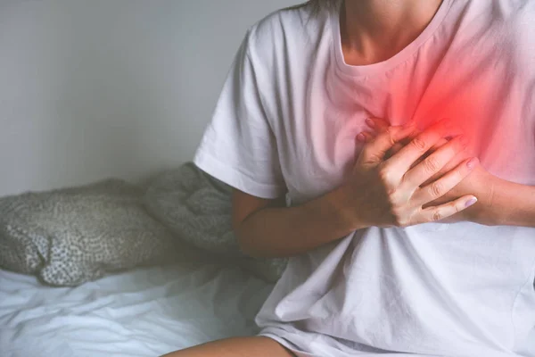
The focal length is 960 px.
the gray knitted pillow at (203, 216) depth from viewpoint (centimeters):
165
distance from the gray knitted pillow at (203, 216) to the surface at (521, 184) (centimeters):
71
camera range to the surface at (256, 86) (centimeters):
121
